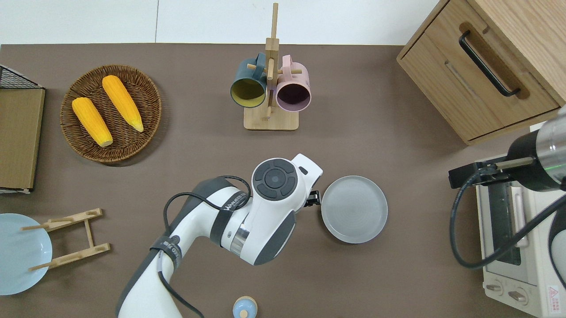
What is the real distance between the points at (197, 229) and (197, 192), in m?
0.059
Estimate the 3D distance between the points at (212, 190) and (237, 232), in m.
0.082
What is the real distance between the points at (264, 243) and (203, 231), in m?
0.107
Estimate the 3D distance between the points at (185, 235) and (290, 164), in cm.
19.4
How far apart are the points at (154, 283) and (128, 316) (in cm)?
4.6
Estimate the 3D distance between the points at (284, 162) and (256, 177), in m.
0.050
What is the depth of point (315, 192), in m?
0.697
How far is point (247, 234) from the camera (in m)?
0.475
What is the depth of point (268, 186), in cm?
45.9
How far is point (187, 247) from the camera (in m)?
0.483
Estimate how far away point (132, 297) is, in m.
0.386
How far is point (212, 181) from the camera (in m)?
0.517
